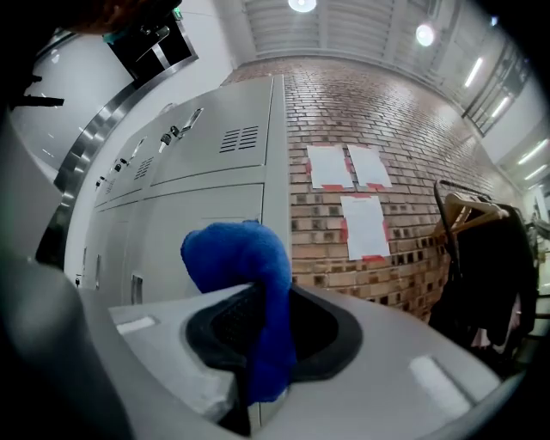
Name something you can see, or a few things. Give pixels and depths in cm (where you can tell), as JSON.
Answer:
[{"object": "brick wall", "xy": [388, 113]}, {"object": "doors", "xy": [206, 215], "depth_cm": 16.5}, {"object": "cloth", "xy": [241, 257], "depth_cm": 10.5}]

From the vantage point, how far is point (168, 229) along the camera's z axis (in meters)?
0.169

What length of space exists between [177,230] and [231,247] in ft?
0.406

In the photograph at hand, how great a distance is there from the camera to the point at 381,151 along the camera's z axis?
65.4 cm

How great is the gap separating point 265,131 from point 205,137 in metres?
0.132

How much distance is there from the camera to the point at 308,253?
53.8 cm

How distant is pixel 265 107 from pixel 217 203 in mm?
241

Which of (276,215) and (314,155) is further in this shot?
(314,155)

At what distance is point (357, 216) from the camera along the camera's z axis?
558mm

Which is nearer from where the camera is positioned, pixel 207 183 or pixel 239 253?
pixel 239 253

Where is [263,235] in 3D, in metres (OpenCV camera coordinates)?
(-0.011, 0.014, 0.109)

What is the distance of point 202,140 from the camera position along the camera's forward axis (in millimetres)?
225

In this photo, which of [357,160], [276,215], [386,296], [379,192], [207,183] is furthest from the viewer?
[357,160]

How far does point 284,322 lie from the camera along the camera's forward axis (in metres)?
0.089

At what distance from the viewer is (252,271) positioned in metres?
0.102

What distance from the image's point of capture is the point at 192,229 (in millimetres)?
162

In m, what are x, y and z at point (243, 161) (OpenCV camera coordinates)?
(-0.050, -0.091, 0.187)

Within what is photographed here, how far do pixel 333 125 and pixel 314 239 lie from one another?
0.821m
